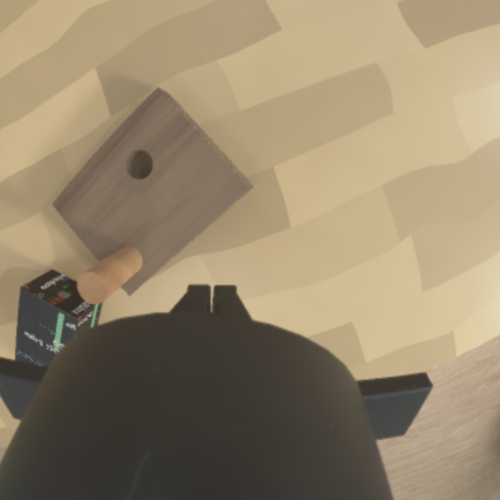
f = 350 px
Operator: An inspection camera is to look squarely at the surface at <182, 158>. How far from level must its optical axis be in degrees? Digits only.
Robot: 90
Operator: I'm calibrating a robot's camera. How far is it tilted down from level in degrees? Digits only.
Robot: 74
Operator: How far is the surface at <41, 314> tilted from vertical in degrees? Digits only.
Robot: 90
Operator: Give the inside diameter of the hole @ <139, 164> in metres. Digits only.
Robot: 0.017
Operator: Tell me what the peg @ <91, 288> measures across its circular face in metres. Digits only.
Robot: 0.017
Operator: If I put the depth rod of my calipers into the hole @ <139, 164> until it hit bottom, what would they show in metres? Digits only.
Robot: 0.010
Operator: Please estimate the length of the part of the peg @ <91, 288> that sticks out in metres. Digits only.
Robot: 0.048
